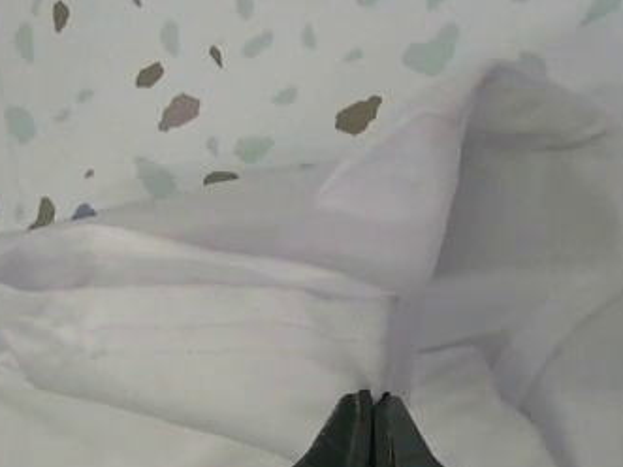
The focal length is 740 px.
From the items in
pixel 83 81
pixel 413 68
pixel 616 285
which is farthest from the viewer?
pixel 83 81

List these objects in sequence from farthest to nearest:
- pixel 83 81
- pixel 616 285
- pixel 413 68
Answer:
1. pixel 83 81
2. pixel 413 68
3. pixel 616 285

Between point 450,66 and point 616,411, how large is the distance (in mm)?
133

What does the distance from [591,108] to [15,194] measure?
24.6 centimetres

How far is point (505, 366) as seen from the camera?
0.822 ft

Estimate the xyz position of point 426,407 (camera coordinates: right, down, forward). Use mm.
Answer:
(40, 61, 252)

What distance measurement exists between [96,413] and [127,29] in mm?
159

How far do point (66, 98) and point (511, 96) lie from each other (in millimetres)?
189

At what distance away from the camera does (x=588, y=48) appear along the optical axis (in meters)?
0.246

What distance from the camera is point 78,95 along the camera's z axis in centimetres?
33.1

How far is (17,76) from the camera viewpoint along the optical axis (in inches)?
13.56

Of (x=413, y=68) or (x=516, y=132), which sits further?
(x=413, y=68)

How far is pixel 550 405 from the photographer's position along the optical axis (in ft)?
0.809

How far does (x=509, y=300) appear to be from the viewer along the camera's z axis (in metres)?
0.251

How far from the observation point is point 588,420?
0.242 meters

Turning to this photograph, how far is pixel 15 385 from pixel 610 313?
251 mm

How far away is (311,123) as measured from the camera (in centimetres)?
28.7

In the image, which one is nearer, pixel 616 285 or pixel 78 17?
pixel 616 285

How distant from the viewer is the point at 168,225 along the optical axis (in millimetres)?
302

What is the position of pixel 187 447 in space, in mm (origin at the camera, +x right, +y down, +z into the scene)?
(-50, 85, 293)

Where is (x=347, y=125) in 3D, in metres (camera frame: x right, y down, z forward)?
(0.014, -0.039, 0.281)

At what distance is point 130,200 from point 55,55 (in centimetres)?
7.2
